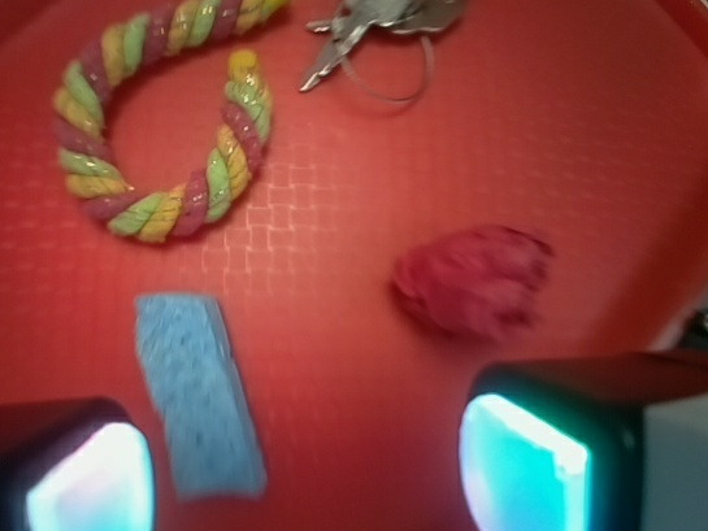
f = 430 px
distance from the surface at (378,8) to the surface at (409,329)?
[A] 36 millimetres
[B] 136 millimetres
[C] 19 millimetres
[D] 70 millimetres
[B] 136 millimetres
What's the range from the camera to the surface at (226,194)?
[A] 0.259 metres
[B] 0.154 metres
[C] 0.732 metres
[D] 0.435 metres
[B] 0.154 metres
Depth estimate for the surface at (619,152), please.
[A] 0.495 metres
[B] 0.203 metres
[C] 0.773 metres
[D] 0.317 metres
[B] 0.203 metres
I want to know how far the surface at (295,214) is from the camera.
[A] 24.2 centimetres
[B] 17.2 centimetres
[B] 17.2 centimetres
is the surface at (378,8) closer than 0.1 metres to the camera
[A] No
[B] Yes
[A] No
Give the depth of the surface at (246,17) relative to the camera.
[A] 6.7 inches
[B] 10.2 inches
[A] 6.7 inches
